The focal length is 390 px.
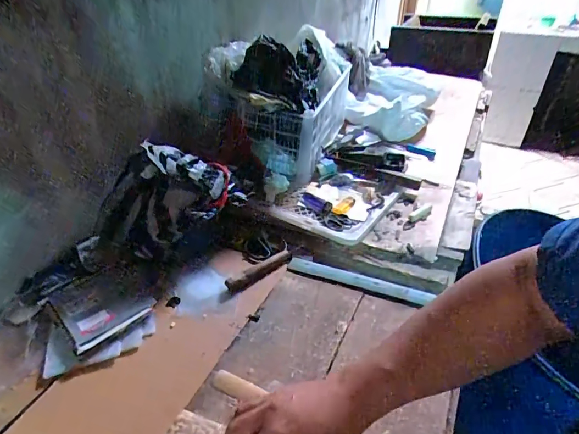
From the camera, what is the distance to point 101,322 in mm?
659

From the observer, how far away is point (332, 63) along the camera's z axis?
3.626 feet

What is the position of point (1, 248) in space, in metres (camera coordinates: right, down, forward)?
(-0.513, 0.056, 0.703)

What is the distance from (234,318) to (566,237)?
507mm

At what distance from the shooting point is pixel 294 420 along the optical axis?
37.2cm

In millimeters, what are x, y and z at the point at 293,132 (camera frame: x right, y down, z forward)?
(10, -207, 962)

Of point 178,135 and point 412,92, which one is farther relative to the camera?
point 412,92

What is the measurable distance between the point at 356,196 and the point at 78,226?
0.616 meters

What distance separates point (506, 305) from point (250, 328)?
36.9 cm

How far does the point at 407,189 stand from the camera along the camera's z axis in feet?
3.344

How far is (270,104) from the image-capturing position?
901mm

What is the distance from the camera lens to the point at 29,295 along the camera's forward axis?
0.727m

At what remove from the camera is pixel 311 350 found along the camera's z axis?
0.582 metres

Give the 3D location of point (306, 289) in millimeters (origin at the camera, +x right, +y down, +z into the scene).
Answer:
(30, 126, 690)

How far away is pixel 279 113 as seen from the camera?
0.918 meters

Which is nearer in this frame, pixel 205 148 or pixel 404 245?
pixel 404 245

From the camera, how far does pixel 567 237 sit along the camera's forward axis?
0.329 metres

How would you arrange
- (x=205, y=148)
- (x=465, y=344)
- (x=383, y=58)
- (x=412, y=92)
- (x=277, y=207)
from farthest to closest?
(x=383, y=58) → (x=412, y=92) → (x=205, y=148) → (x=277, y=207) → (x=465, y=344)

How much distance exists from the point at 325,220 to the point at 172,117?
0.487m

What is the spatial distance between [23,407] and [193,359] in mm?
245

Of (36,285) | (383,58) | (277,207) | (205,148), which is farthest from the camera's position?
(383,58)

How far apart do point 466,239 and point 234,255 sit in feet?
1.673

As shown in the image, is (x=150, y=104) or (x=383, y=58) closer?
(x=150, y=104)
